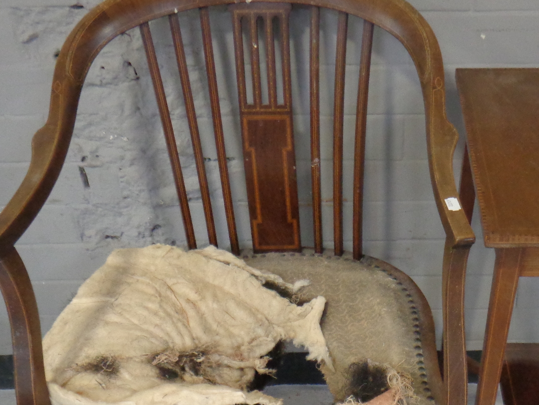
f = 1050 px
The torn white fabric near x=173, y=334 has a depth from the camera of 1.62 m.
